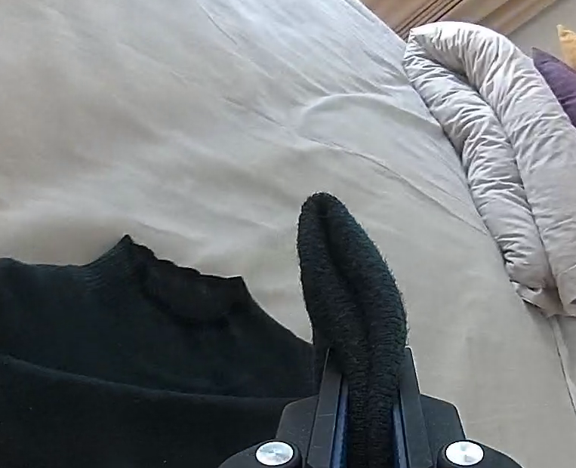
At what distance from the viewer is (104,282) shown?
0.292 metres

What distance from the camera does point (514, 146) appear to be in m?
0.990

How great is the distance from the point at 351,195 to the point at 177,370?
1.241ft

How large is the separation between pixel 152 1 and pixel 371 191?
400 mm

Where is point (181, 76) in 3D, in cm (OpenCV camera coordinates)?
(-12.2, -17.2, 48.8)

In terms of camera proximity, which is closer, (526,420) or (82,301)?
(82,301)

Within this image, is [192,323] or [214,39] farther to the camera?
[214,39]

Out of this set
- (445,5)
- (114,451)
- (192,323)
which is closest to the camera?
(114,451)

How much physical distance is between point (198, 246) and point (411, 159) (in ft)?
1.910

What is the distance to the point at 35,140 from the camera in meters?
0.316

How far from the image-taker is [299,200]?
52.0cm

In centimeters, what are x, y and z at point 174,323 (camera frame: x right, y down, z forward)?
(-8.1, 6.2, 31.7)

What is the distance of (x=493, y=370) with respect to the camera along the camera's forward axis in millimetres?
640

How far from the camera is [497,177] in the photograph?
3.298ft

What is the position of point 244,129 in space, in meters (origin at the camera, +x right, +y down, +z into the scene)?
(-0.051, -0.118, 0.520)

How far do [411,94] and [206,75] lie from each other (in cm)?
76.3

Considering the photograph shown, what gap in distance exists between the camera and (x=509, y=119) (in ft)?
3.299

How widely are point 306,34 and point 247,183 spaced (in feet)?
1.643

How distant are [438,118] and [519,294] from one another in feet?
1.729

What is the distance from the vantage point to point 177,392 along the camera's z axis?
287 millimetres

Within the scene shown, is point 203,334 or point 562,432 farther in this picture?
point 562,432

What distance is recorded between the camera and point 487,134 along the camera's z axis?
3.446 ft

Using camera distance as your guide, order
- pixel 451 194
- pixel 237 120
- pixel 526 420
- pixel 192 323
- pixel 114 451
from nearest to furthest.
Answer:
pixel 114 451
pixel 192 323
pixel 237 120
pixel 526 420
pixel 451 194
